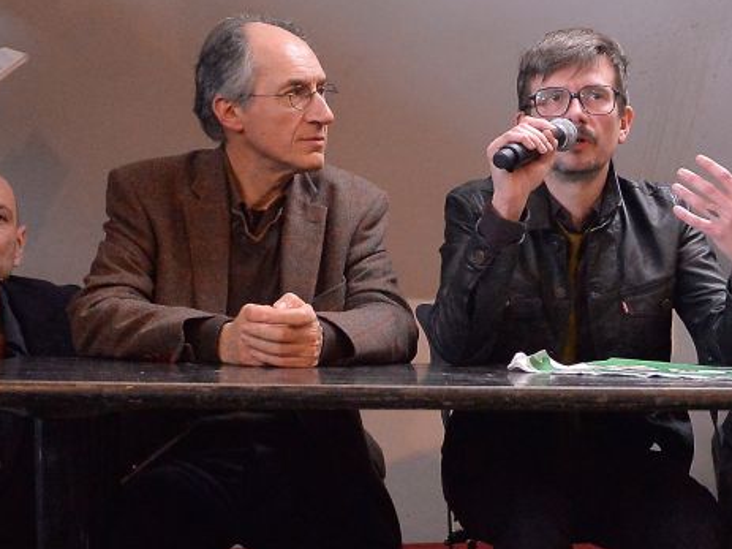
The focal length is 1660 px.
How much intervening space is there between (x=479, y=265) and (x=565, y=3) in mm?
1539

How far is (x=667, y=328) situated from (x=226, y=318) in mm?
854

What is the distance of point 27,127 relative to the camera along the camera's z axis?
403 centimetres

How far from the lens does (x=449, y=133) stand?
4118 millimetres

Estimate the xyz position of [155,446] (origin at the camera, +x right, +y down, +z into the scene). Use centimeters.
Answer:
(-35, 29, 288)

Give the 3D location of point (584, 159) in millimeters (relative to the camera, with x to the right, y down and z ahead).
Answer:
(386, -205, 2915)

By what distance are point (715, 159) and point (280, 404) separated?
240 cm

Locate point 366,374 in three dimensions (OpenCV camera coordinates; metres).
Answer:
(0.00, 0.14, 2.32)

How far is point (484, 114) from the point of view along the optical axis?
13.5ft

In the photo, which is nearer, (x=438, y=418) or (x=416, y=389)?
(x=416, y=389)

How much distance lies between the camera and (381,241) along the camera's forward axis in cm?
304

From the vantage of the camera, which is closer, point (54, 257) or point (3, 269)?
point (3, 269)

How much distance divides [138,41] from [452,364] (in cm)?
160

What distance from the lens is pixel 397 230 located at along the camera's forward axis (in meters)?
4.11

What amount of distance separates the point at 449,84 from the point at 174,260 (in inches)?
54.1

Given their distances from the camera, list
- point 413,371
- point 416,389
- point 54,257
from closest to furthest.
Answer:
1. point 416,389
2. point 413,371
3. point 54,257

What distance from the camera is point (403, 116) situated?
411 centimetres

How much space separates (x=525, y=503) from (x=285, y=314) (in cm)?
50

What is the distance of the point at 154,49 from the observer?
4.03 metres

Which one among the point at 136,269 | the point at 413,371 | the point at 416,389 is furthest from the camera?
the point at 136,269

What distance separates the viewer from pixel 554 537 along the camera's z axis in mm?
2622

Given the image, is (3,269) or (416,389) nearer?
(416,389)

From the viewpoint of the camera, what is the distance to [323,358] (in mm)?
2682
